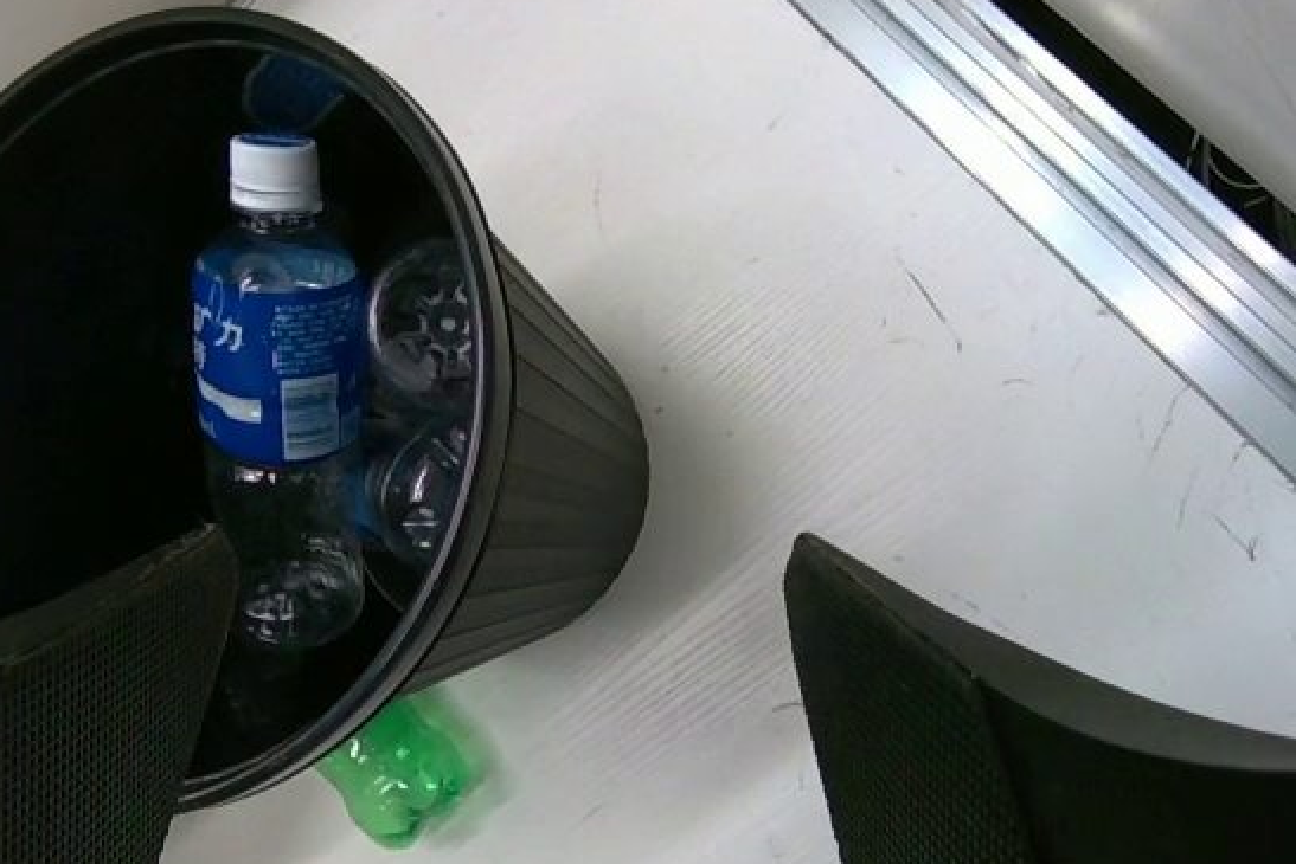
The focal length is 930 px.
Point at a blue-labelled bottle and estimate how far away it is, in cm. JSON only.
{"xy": [278, 342], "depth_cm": 32.6}
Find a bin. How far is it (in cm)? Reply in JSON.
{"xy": [20, 443], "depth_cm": 35.4}
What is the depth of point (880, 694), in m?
0.108
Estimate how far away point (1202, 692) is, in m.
0.392
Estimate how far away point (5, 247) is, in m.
0.333
